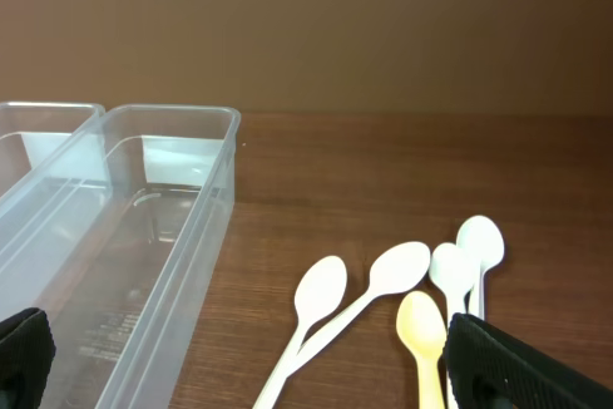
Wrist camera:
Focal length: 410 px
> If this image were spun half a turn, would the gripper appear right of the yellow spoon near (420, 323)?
Yes
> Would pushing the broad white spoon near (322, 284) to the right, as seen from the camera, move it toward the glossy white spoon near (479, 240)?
Yes
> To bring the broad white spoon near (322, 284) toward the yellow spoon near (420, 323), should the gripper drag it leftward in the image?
No
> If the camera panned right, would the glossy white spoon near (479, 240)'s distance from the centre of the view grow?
No
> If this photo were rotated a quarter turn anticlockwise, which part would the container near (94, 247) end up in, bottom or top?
Bottom
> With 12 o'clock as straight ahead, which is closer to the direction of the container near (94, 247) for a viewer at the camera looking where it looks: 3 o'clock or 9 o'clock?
9 o'clock
